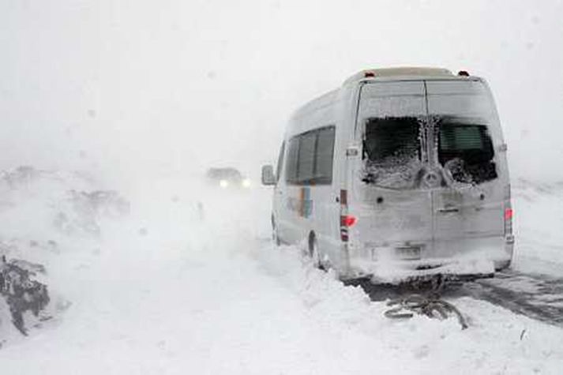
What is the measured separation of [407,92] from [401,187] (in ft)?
4.05

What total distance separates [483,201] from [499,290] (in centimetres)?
142

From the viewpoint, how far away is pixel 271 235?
20328 mm

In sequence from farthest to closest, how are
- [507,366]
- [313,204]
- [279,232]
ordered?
[279,232] > [313,204] > [507,366]

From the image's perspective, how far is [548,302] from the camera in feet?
26.7

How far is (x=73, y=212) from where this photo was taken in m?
24.2

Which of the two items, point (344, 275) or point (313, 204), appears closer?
point (344, 275)

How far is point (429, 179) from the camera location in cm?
850

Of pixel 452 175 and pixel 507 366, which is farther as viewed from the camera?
pixel 452 175

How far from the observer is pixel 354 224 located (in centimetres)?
859

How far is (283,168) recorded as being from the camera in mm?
14023

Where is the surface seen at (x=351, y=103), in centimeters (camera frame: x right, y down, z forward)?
(91, -108, 877)

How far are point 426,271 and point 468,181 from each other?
1253mm

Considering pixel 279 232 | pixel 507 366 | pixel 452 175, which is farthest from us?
pixel 279 232

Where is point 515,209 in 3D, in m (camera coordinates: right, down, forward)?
(8.42, 0.80, 24.52)

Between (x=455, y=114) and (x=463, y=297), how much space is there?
2342 millimetres

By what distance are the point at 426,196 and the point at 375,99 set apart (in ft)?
4.57

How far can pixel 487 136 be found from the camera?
868cm

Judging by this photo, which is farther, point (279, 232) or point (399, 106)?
point (279, 232)

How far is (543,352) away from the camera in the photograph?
5730 millimetres

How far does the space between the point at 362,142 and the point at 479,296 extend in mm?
2543

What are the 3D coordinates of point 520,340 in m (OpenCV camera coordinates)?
(2.16, 1.38, 6.13)

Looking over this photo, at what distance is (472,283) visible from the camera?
399 inches
